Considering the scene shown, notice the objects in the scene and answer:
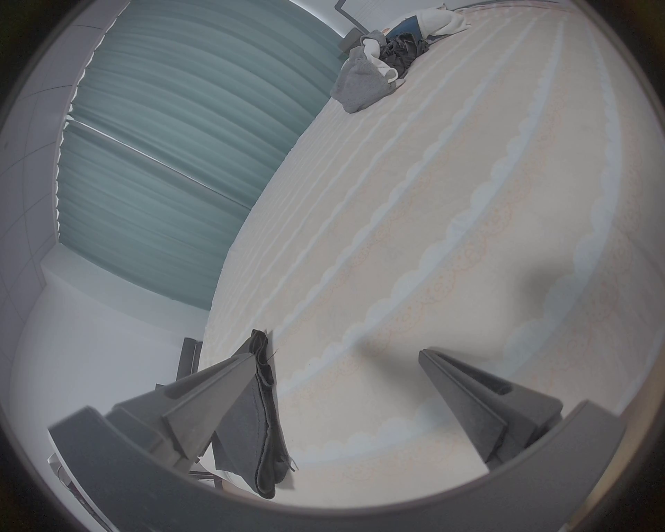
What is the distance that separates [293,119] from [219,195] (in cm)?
91.2

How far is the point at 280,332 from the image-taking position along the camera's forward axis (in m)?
0.226

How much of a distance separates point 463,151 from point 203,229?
197.6 cm

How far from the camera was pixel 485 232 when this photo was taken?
0.291ft

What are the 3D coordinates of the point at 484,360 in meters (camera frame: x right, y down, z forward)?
(0.076, 0.047, 0.067)

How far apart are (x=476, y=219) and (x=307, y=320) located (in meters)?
0.178

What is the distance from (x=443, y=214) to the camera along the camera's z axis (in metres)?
0.115

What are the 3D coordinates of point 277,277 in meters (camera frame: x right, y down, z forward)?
(-0.094, 0.020, 0.300)

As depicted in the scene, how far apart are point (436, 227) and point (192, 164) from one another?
1.804 m

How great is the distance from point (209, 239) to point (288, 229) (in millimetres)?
1708

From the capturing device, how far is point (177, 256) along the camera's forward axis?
1562 millimetres

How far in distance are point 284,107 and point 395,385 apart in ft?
5.583

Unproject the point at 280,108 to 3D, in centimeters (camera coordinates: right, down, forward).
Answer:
(-40.7, -123.1, 109.2)

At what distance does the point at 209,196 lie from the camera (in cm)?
135.0

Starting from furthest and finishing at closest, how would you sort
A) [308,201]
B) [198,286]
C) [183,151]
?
[198,286]
[183,151]
[308,201]

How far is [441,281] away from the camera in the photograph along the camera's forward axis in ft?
0.333

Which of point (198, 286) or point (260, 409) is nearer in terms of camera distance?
point (260, 409)

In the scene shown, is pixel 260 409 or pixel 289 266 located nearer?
pixel 260 409

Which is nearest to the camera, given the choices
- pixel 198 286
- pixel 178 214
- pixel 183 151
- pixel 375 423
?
pixel 375 423

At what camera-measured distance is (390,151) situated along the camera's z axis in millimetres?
193

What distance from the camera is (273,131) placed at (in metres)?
1.192

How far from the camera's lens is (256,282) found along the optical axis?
38.6 centimetres

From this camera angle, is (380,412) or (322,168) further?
(322,168)
